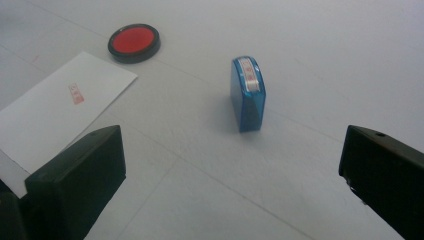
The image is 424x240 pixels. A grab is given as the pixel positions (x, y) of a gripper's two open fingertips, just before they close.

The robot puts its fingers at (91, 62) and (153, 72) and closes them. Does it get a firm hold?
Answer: No

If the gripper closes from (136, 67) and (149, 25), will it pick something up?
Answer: Yes

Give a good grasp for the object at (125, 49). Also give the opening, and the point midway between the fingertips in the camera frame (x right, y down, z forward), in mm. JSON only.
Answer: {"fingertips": [[102, 56], [166, 34]], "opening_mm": 90, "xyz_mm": [-104, -101, 296]}

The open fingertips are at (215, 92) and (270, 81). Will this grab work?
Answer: Yes

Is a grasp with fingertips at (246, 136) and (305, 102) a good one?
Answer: No

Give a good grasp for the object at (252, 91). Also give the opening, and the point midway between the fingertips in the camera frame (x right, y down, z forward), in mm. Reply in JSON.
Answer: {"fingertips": [[224, 101], [269, 94]], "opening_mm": 43, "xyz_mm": [34, -21, 207]}

